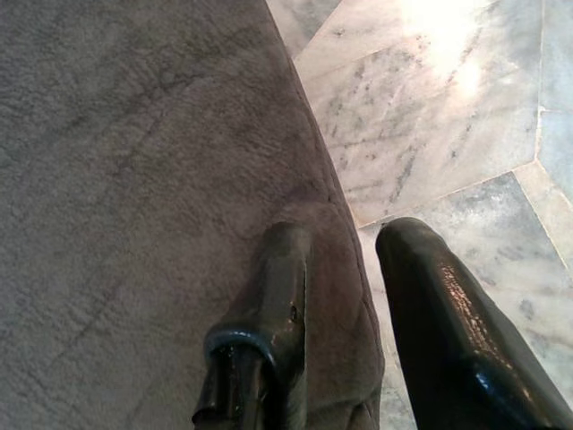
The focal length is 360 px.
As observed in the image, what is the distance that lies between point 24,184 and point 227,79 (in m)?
0.075

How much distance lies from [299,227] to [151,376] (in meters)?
0.066

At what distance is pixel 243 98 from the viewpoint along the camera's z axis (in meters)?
0.115

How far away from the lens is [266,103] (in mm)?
116

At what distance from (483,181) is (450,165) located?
58 mm

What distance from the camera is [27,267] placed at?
11.5 centimetres

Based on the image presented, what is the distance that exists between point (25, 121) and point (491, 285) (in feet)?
2.089

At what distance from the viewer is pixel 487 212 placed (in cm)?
59.7

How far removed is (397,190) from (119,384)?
22.69 inches

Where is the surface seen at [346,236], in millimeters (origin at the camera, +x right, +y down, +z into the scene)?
(18, 8, 111)

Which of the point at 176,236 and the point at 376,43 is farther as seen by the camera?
the point at 376,43

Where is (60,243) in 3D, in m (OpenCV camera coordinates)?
(-0.072, 0.010, 0.114)

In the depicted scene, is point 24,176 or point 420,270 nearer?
point 420,270

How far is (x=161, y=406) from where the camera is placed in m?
0.108

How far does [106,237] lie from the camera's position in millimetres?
113

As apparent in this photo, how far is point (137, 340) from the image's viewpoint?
4.39 inches

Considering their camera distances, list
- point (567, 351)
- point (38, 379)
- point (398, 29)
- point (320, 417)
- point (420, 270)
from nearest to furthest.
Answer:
point (420, 270) < point (320, 417) < point (38, 379) < point (567, 351) < point (398, 29)

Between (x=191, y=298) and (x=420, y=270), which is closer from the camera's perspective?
(x=420, y=270)

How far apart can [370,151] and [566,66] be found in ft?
1.183

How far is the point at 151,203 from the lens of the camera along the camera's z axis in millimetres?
113

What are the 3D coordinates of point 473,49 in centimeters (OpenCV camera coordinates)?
(33.7, -29.3, 64.9)

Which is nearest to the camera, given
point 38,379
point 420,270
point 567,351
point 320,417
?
point 420,270

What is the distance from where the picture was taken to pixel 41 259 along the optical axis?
115 mm
